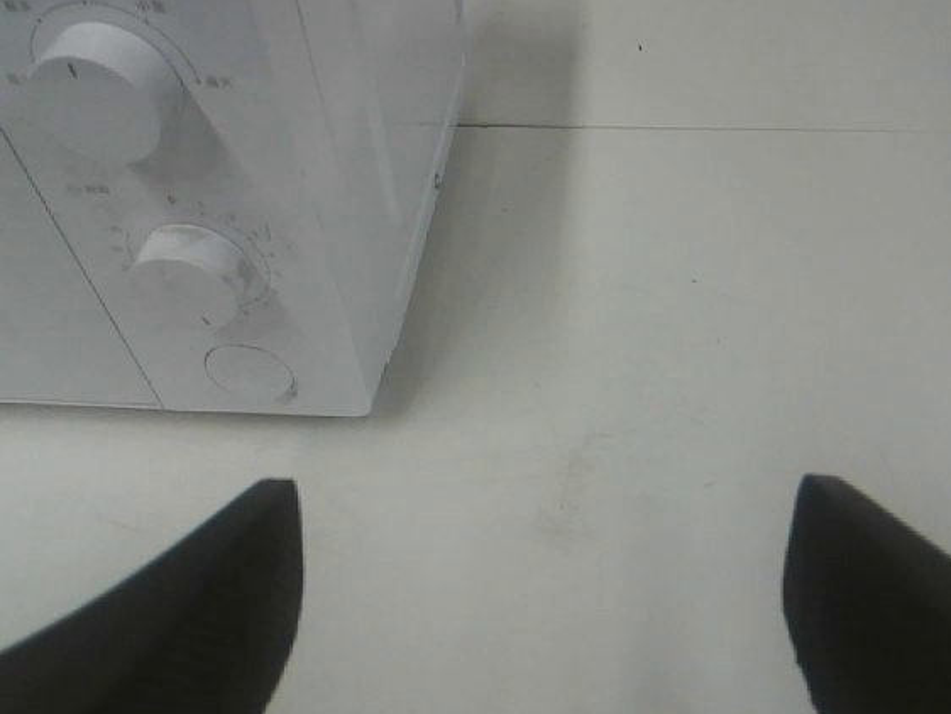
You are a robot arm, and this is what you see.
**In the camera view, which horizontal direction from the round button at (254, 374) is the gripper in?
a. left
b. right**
b

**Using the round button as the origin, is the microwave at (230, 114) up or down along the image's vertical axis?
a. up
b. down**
a

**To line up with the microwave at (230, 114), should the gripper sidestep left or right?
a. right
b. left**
b

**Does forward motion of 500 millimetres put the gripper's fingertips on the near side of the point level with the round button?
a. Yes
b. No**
b

